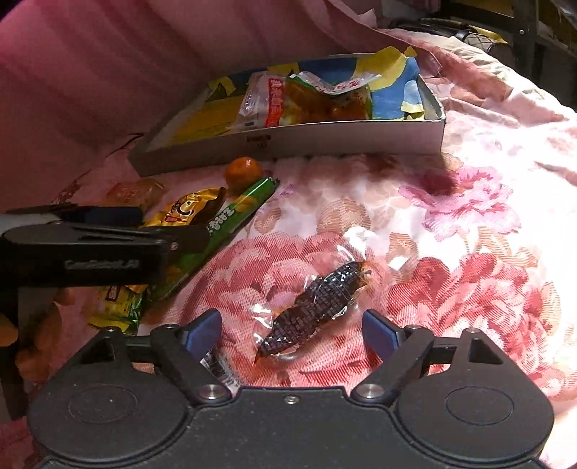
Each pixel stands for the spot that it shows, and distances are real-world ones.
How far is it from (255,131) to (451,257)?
7.64 inches

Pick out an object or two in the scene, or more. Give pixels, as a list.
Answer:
- small clear sachet (220, 368)

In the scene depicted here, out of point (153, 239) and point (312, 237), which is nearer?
point (153, 239)

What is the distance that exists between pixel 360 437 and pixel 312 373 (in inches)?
4.07

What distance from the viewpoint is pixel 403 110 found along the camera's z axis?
0.25 meters

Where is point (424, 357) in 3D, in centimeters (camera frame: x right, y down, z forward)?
(4.3, 3.5, 7.5)

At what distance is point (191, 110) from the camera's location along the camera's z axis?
1.283ft

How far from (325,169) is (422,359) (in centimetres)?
19.2

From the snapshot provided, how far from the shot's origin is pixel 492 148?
0.731ft

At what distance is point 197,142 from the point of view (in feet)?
0.81

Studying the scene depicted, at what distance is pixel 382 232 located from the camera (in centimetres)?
18.6

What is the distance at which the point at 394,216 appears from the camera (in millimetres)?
192

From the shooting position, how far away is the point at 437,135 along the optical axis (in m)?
0.20

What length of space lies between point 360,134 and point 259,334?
181 millimetres

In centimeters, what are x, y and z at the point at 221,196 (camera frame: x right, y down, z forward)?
(-5.4, -4.1, 20.4)

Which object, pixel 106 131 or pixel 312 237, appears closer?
pixel 312 237

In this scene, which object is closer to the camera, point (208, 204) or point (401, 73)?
point (208, 204)

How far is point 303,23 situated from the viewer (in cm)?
35.1
